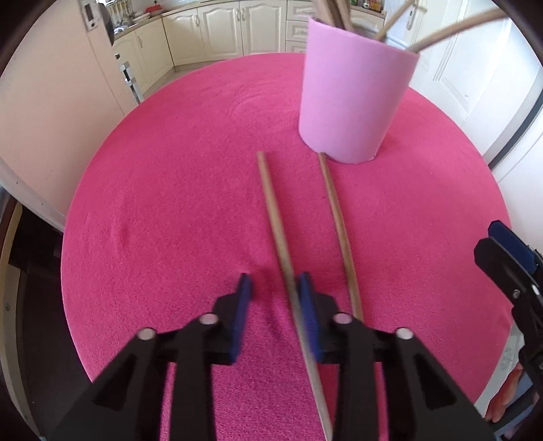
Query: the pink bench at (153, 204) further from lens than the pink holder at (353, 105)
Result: Yes
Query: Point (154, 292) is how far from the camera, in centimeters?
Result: 12.2
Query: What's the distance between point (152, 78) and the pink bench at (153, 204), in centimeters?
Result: 213.0
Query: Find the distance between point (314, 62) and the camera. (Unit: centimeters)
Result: 10.8
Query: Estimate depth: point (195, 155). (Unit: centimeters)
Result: 17.0
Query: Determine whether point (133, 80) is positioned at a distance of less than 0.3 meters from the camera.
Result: No
